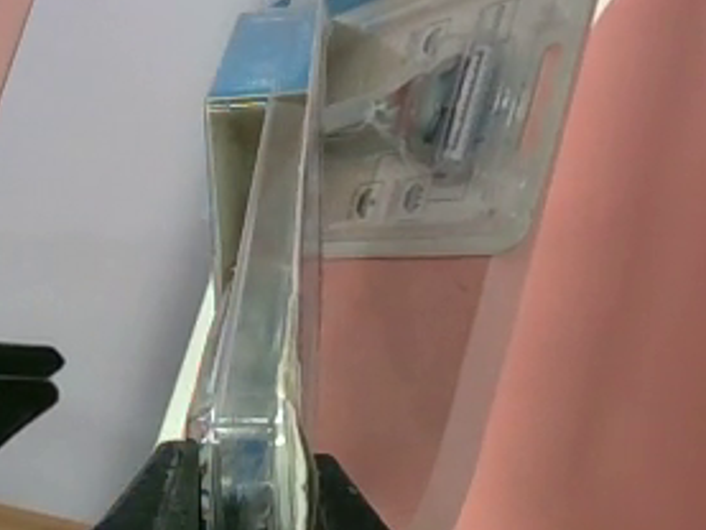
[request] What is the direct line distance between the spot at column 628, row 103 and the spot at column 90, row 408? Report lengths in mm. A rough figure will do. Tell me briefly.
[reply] Around 613 mm.
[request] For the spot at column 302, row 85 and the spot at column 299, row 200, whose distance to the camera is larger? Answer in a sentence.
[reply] I think the spot at column 302, row 85.
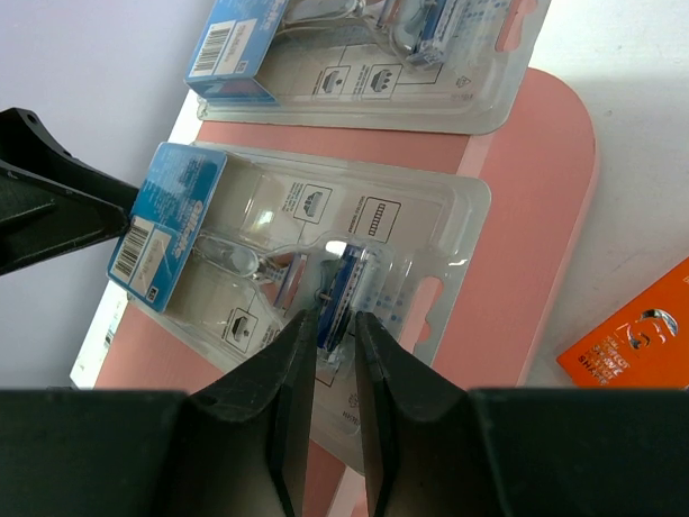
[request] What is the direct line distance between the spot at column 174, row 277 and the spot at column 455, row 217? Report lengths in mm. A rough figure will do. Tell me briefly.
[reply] Around 124 mm.
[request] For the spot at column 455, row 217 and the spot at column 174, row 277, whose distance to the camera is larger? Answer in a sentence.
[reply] I think the spot at column 174, row 277.
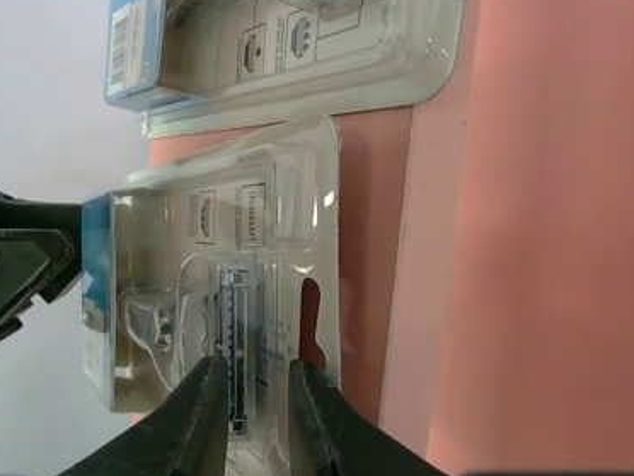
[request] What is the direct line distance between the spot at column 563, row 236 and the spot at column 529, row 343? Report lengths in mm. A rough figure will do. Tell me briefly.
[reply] Around 53 mm.
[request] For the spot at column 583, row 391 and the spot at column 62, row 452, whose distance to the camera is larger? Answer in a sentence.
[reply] I think the spot at column 62, row 452.
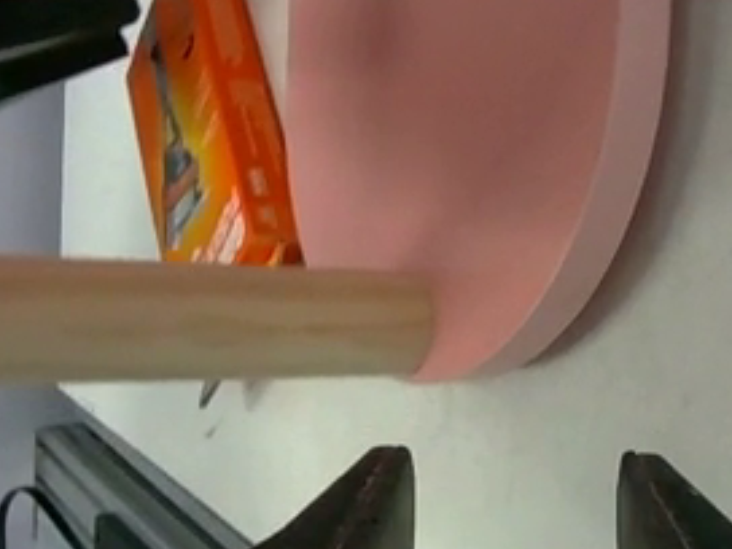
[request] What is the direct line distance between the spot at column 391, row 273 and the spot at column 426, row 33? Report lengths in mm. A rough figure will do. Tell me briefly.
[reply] Around 67 mm.
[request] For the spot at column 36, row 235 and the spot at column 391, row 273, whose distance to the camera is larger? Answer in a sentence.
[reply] I think the spot at column 36, row 235.
